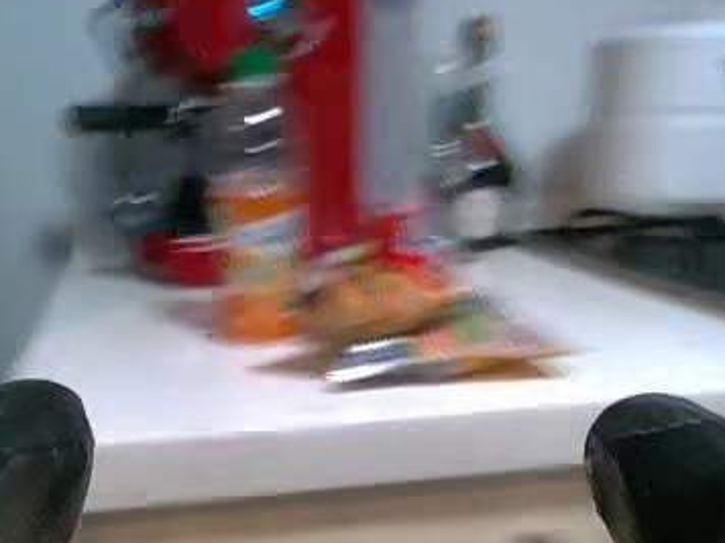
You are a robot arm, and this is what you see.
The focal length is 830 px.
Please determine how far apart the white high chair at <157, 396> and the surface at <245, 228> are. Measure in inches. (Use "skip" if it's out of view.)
skip
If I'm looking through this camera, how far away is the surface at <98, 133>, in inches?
34.1 in
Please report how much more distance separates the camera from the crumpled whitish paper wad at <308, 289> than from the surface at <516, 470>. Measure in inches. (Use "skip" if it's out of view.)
skip
